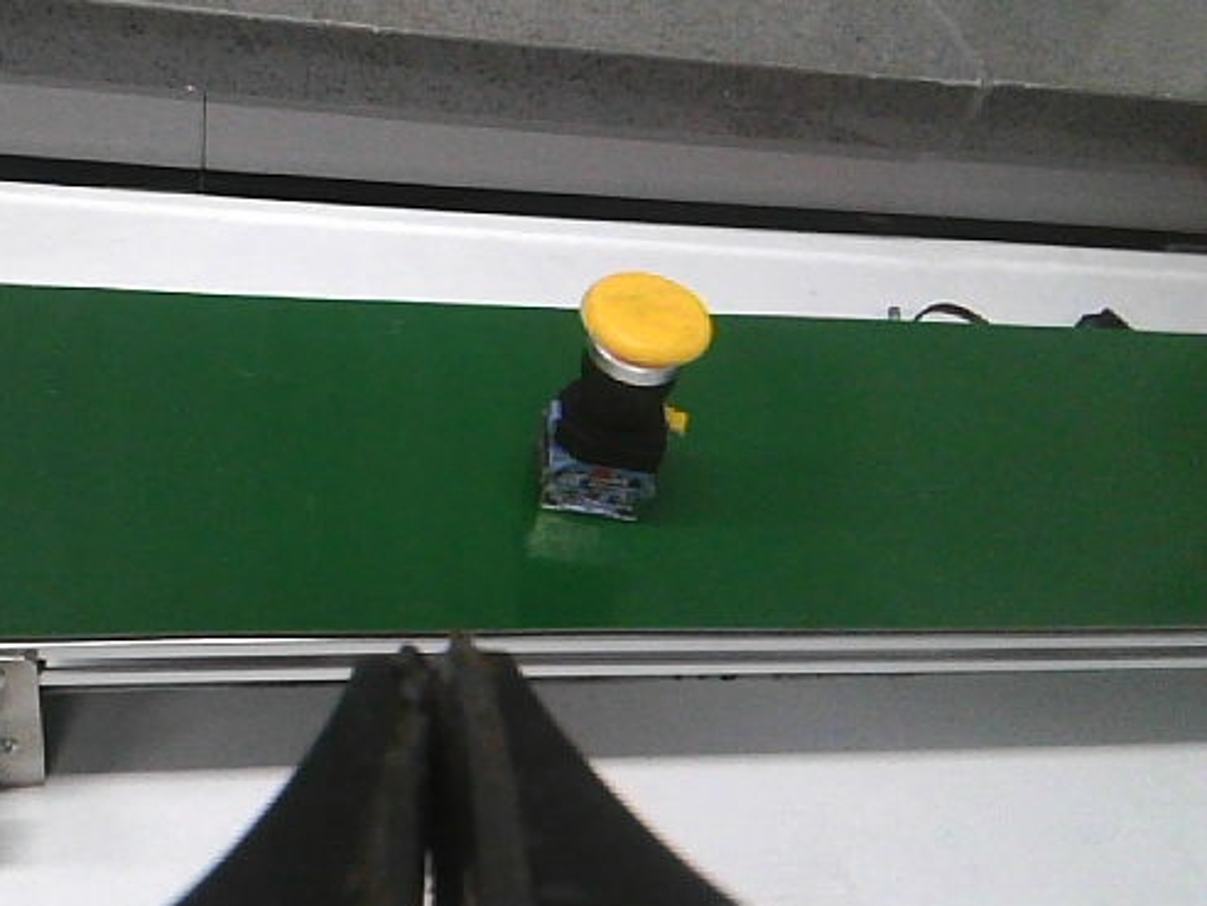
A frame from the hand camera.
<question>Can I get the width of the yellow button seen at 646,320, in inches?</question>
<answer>1.4 in</answer>
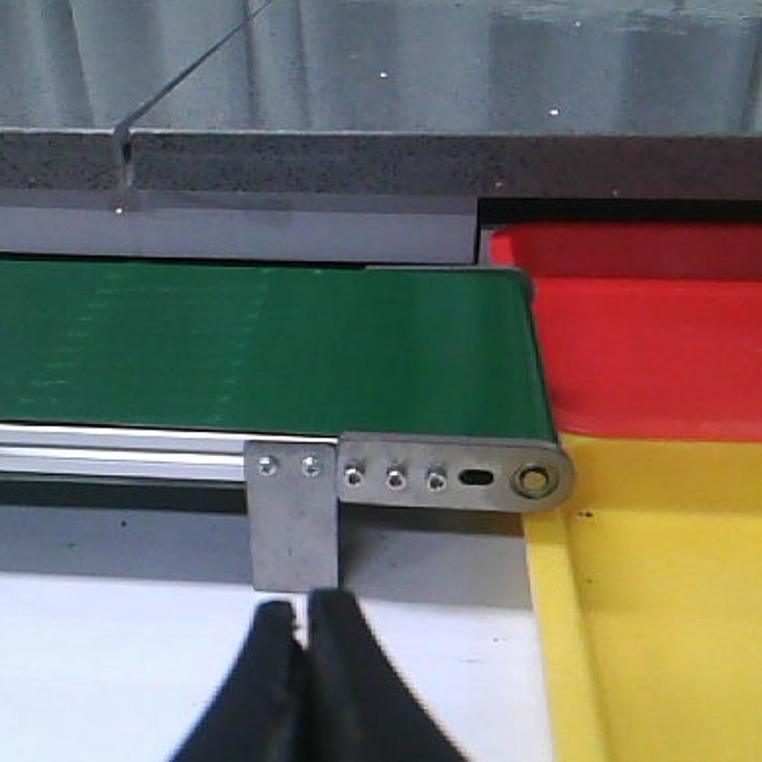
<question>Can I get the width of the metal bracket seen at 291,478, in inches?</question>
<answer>1.3 in</answer>
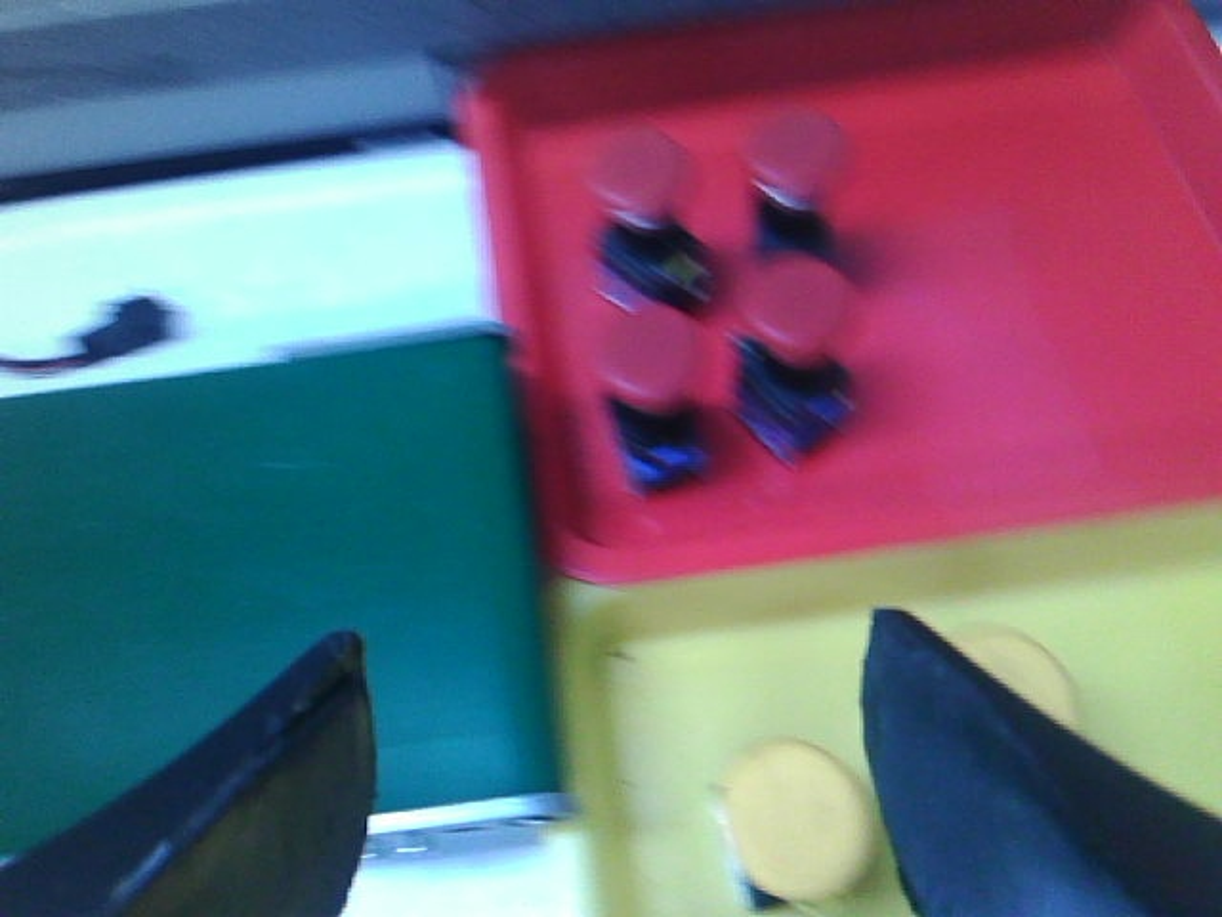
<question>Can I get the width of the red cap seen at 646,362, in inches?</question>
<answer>1.2 in</answer>
